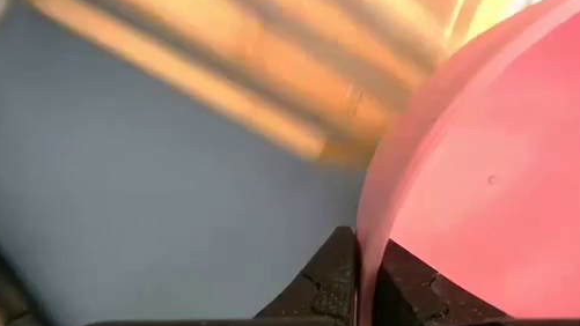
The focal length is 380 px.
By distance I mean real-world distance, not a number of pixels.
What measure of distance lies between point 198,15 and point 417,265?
287 mm

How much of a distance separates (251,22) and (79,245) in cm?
21.9

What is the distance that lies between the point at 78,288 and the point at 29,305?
0.030 metres

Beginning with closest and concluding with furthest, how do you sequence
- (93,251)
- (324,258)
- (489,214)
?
(324,258) < (489,214) < (93,251)

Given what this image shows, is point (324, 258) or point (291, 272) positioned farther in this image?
point (291, 272)

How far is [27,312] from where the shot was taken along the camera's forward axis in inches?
10.69

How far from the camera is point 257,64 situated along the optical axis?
327 mm

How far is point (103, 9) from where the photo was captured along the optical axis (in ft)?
0.962

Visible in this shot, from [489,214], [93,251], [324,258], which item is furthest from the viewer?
[93,251]

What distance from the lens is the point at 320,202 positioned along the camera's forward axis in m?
0.353

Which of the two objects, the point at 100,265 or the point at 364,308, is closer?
the point at 364,308

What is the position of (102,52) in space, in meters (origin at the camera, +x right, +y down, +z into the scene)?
(-0.138, -0.082, 0.293)

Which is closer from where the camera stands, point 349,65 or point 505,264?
point 505,264

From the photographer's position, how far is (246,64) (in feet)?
1.071

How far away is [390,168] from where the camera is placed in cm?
8.7

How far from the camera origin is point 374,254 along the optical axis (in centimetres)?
8.2

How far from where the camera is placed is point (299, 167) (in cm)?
34.6

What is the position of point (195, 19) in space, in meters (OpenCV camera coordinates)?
(-0.074, -0.114, 0.307)

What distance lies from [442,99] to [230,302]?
0.965 ft

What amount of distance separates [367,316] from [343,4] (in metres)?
0.283

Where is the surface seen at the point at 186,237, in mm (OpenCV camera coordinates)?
(-84, 62, 314)

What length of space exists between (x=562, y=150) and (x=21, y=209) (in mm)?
326

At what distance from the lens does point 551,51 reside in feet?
0.327
